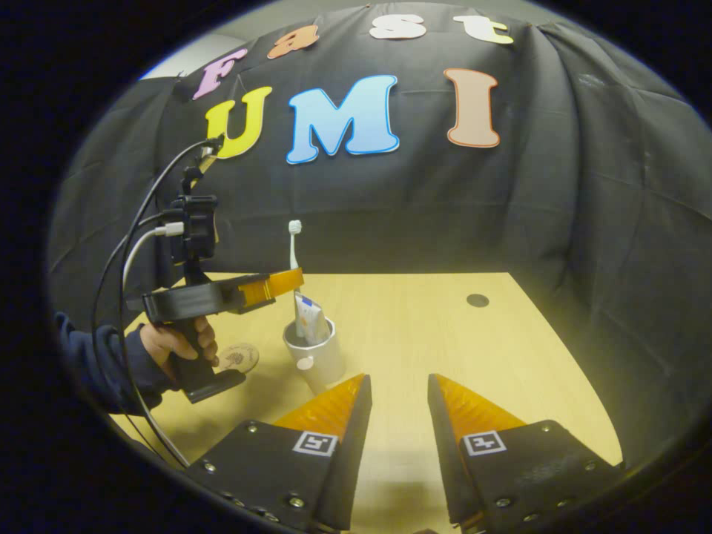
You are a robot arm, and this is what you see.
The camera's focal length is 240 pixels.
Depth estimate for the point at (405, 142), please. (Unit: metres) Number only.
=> 0.527
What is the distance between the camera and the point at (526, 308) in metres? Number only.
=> 0.407
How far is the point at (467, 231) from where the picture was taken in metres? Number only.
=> 0.593
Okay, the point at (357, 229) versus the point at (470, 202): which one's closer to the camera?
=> point at (470, 202)
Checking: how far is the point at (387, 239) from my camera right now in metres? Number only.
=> 0.648
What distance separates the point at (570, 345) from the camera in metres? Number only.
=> 0.427
